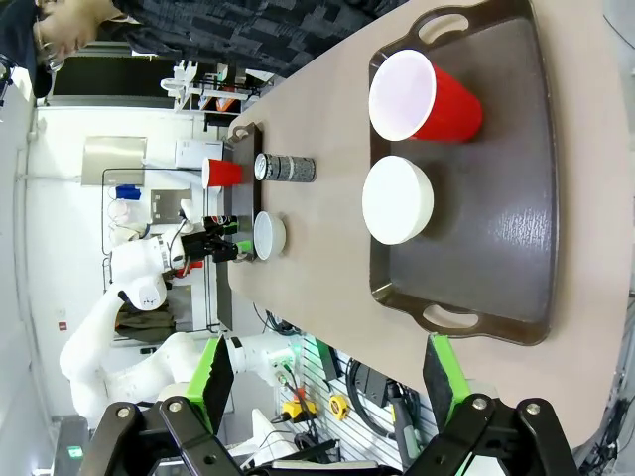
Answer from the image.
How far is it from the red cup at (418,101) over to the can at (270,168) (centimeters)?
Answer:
~36.3 cm
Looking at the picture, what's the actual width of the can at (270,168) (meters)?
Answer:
~0.050 m
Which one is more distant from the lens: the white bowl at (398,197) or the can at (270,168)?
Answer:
the can
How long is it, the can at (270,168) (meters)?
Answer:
~0.121 m
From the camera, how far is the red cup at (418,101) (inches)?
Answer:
~13.7 in
